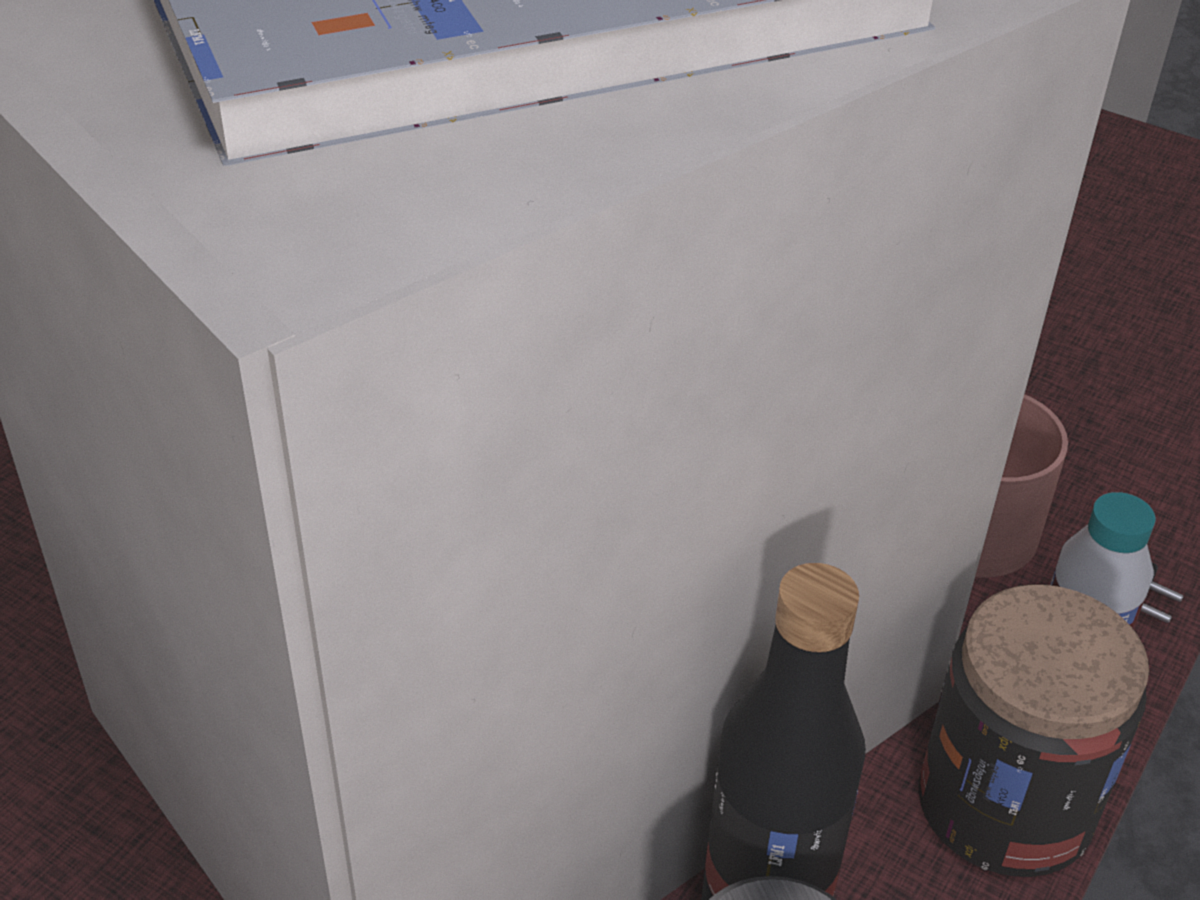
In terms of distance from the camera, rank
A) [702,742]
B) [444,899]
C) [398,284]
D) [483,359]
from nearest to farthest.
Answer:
[398,284]
[483,359]
[444,899]
[702,742]

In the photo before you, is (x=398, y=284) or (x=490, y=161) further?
(x=490, y=161)

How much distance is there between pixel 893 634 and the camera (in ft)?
2.523

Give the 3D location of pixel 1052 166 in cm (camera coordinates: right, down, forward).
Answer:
(17.3, -10.9, 61.4)

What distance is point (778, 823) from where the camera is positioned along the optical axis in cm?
65.8

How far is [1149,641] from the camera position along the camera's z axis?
89.3 cm

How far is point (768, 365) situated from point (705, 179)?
100 millimetres

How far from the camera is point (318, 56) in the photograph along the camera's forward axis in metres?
0.477

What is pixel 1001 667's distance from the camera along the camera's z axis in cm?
71.8

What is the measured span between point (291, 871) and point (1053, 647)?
0.350 meters

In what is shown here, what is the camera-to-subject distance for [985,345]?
0.662 meters

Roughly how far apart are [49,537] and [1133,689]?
491 mm

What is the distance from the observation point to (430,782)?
575 mm

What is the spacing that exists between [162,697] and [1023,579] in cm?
49.7

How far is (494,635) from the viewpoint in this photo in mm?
548

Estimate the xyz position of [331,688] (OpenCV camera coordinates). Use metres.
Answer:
(-0.085, 0.075, 0.506)

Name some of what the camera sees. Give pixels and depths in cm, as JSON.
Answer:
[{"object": "jar", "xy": [1032, 729], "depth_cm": 70.7}]

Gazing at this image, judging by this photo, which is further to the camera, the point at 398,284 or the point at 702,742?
the point at 702,742
